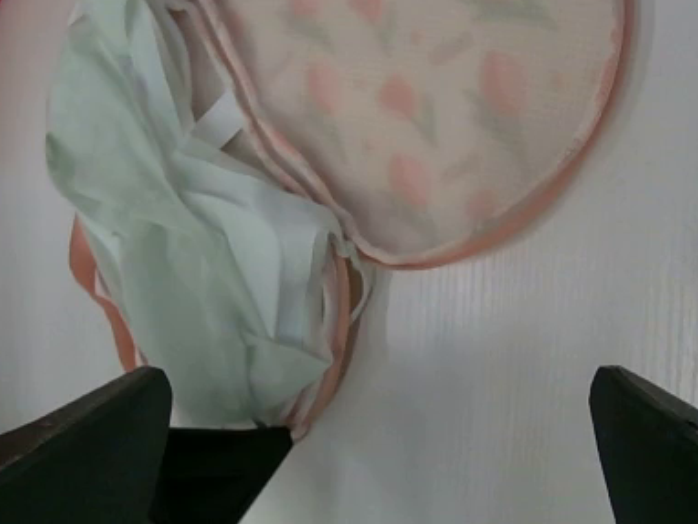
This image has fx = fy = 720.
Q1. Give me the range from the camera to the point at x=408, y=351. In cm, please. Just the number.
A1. 34.3

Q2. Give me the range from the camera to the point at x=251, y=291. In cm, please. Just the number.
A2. 35.8

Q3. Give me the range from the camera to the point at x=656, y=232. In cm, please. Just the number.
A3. 25.6

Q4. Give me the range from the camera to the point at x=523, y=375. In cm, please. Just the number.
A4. 29.9

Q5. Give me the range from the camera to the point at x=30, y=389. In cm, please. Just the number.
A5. 65.0

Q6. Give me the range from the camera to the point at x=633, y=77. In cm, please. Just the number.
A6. 25.7

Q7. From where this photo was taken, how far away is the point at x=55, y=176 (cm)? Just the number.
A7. 46.5

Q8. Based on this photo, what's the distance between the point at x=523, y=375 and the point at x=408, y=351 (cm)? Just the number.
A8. 6.3

